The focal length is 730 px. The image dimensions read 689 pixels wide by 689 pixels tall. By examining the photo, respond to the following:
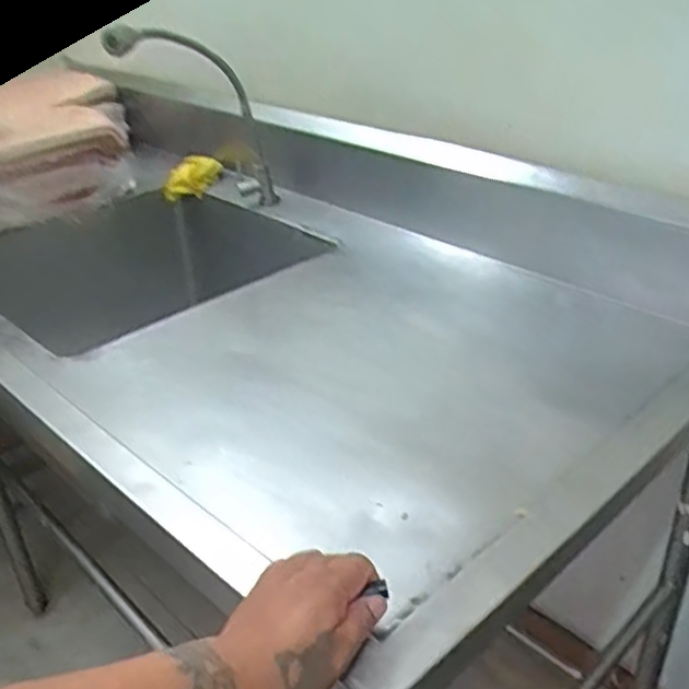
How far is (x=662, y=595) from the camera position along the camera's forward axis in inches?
42.24

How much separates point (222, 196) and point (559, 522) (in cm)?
123.3

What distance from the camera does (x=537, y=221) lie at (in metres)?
1.103

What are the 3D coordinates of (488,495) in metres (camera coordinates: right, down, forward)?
(0.152, 0.160, 0.776)

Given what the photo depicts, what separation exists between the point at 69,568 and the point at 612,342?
3.964 feet

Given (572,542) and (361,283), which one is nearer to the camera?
(572,542)

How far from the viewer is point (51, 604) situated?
5.200ft

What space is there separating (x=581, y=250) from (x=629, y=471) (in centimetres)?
45.5

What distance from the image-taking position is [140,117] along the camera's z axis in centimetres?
217.2

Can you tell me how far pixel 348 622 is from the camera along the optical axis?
49.1cm

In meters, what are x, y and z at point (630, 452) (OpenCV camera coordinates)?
(0.267, 0.101, 0.686)

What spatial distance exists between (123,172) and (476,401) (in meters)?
0.987

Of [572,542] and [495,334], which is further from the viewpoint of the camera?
[495,334]

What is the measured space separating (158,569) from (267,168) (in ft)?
2.945

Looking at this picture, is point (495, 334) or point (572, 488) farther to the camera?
point (495, 334)

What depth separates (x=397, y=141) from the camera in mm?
1409

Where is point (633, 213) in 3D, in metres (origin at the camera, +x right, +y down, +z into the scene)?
(0.381, -0.172, 0.966)

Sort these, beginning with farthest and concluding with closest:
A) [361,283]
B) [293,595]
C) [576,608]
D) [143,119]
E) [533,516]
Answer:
[143,119]
[576,608]
[361,283]
[533,516]
[293,595]

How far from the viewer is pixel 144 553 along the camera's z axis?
158.3 centimetres

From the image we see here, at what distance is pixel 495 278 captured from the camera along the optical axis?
112.0 centimetres

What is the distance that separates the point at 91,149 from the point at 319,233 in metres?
0.498

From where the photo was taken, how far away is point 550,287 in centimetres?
108.1

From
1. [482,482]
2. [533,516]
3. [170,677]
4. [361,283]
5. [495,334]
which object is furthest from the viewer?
[361,283]
